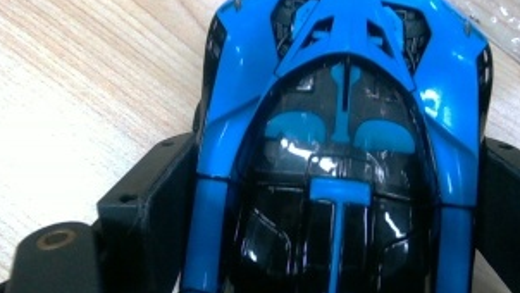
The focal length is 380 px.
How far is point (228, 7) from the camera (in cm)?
8.1
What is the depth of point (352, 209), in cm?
6.6
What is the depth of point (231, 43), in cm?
7.8
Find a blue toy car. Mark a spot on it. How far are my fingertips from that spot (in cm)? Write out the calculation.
Where the fingertips would meet: pixel (321, 162), depth ≈ 11.2 cm
Blue toy car: pixel (340, 121), depth ≈ 7.5 cm
Forward = object depth - fingertip depth = 7.5 - 11.2 = -3.7 cm
Right of the fingertips ≈ 0.1 cm
Down from the fingertips ≈ -1.0 cm
Distance = sqrt(forward^2 + right^2 + down^2) = sqrt((-3.7)^2 + 0.1^2 + (-1.0)^2) = 3.8 cm
